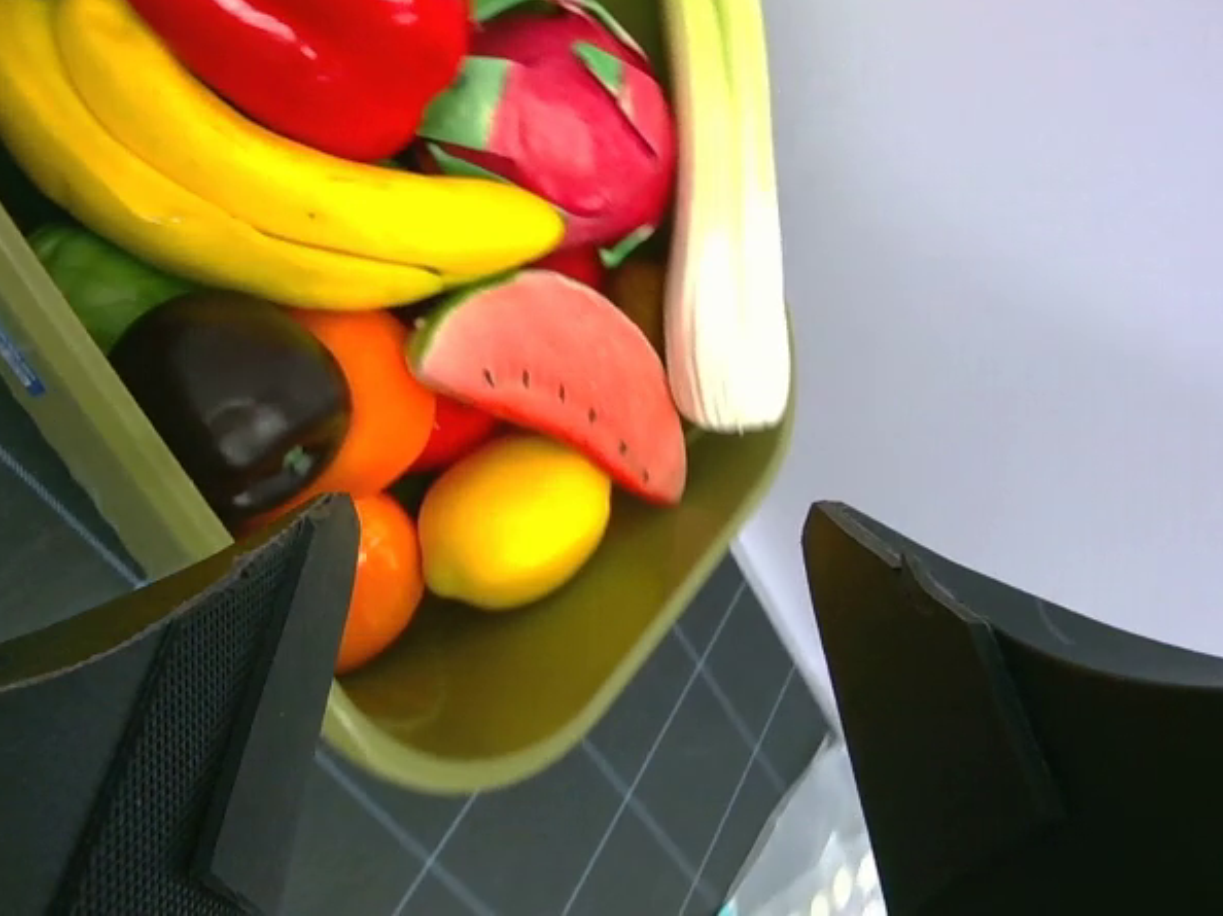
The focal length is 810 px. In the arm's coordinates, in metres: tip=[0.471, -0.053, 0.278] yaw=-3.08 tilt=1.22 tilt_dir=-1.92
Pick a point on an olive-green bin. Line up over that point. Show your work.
Olive-green bin: pixel (480, 698)
Going straight down, the gripper lands at: (114, 544)
Gap right in the picture ≈ 0.083 m
Gap up in the picture ≈ -0.055 m
Picture right, in the arm's axes = (cos(yaw), sin(yaw)) = (cos(-3.08), sin(-3.08)) = (-0.998, -0.062)
Picture up, in the arm's axes = (-sin(yaw), cos(yaw)) = (0.062, -0.998)
Move = gap right * picture right + gap up * picture up = 0.083 * (-0.998, -0.062) + (-0.055) * (0.062, -0.998) = (-0.086, 0.050) m
Target = tip + move = (0.471, -0.053) + (-0.086, 0.050) = (0.385, -0.003) m
Length of the move = sqrt((-0.086)^2 + 0.050^2) = 0.099 m
Lined up already (within 0.02 m)? 0.099 >= 0.02, so no
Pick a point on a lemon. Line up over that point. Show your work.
Lemon: pixel (511, 519)
Going straight down, the gripper lands at: (114, 544)
Gap right in the picture ≈ 0.104 m
Gap up in the picture ≈ 0.009 m
Picture right, in the arm's axes = (cos(yaw), sin(yaw)) = (cos(-3.08), sin(-3.08)) = (-0.998, -0.062)
Picture up, in the arm's axes = (-sin(yaw), cos(yaw)) = (0.062, -0.998)
Move = gap right * picture right + gap up * picture up = 0.104 * (-0.998, -0.062) + 0.009 * (0.062, -0.998) = (-0.103, -0.015) m
Target = tip + move = (0.471, -0.053) + (-0.103, -0.015) = (0.368, -0.068) m
Length of the move = sqrt((-0.103)^2 + (-0.015)^2) = 0.104 m
Lined up already (within 0.02 m)? 0.104 >= 0.02, so no
